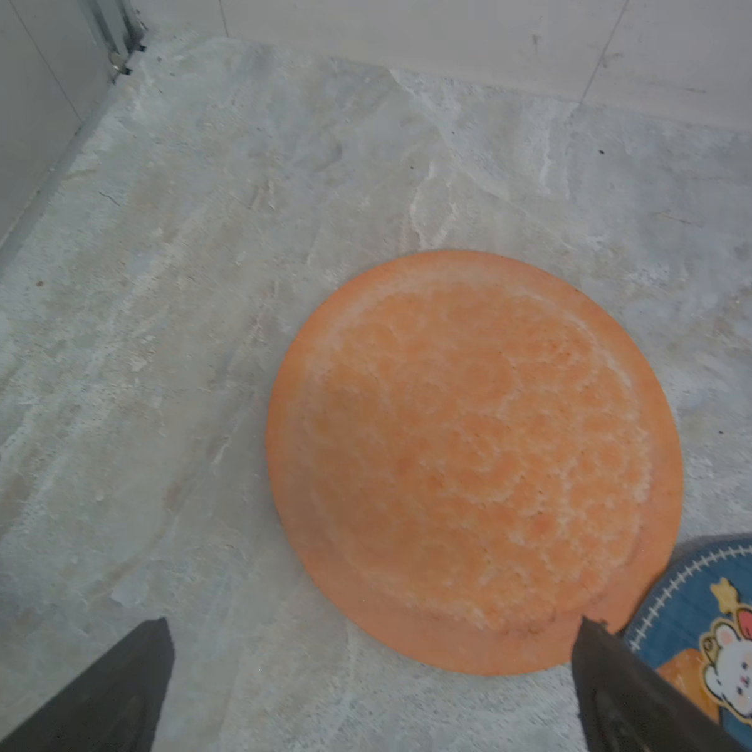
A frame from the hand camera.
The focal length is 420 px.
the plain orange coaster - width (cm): 20
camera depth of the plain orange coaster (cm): 20
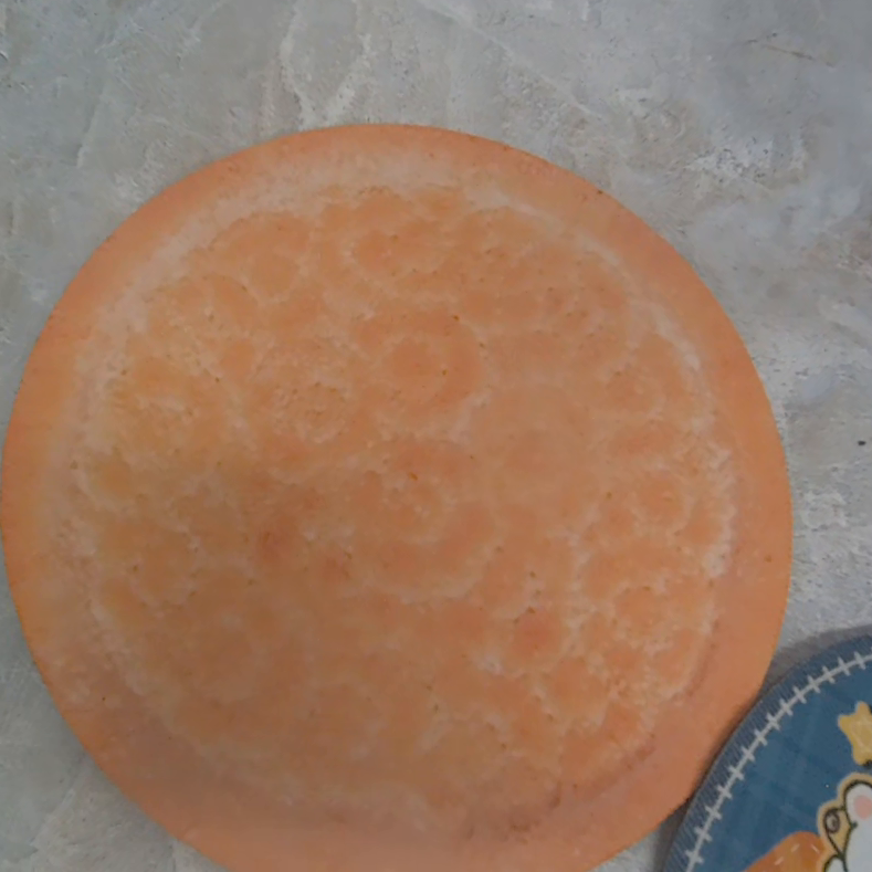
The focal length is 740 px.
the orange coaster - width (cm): 20
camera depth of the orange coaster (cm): 19
